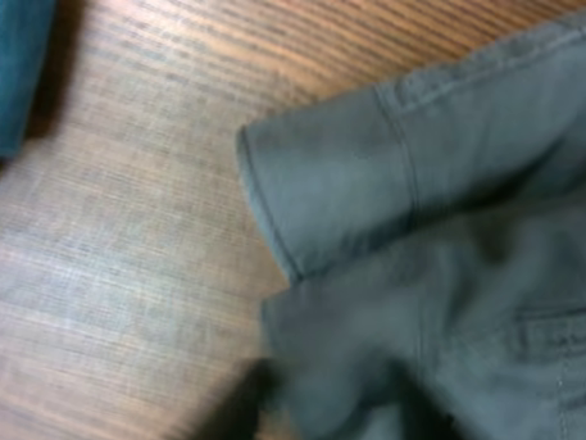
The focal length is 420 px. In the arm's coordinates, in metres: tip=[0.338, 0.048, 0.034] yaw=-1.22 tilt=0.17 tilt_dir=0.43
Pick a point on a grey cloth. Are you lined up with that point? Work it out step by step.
Grey cloth: pixel (498, 198)
Where the gripper would land: (330, 298)
Offset right in the picture ≈ 0.053 m
Offset up in the picture ≈ 0.033 m
Picture right, in the arm's axes = (cos(yaw), sin(yaw)) = (cos(-1.22), sin(-1.22)) = (0.344, -0.939)
Picture up, in the arm's axes = (-sin(yaw), cos(yaw)) = (0.939, 0.344)
Move = offset right × picture right + offset up × picture up = 0.053 × (0.344, -0.939) + 0.033 × (0.939, 0.344) = (0.049, -0.038) m
Goal = tip + move = (0.338, 0.048) + (0.049, -0.038) = (0.387, 0.010) m
Length of the move = √(0.049² + (-0.038)²) = 0.062 m
Lined up (within 0.02 m)? 0.062 ≥ 0.02, so no
